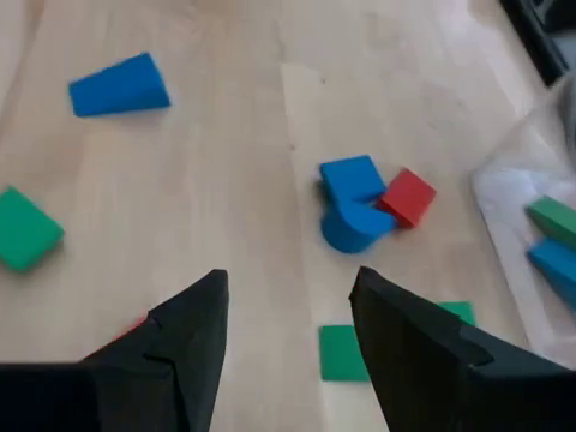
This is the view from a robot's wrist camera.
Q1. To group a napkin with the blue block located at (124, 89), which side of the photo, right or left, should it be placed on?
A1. Left.

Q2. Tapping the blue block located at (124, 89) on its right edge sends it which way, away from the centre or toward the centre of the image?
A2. Away from the centre.

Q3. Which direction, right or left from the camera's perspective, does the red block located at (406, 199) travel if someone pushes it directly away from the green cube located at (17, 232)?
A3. Right.

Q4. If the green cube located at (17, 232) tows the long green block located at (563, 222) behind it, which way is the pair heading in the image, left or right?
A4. Left.

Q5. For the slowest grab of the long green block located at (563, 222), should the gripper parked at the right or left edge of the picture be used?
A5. Left.

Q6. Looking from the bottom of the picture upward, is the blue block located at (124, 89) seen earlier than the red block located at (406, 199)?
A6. No.

